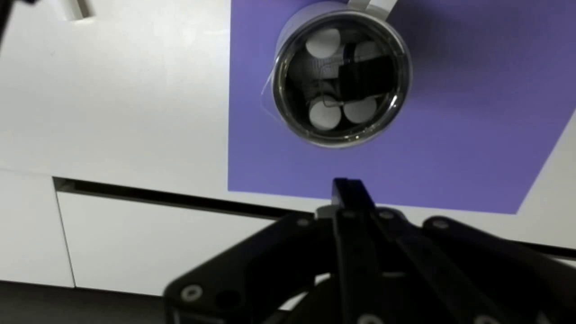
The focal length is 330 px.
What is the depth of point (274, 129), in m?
0.323
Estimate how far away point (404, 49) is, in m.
0.190
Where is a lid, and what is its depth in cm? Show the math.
Pixel: (306, 74)
Opposite edges: (282, 116), (401, 39)
Apparent span = sqrt((401 - 282)**2 + (116 - 39)**2) = 142 px
Real span ~ 8.4 cm
Depth = focal length * real span / apparent span = 330 * 8.4 / 142 = 19.5 cm
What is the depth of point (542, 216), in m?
0.381
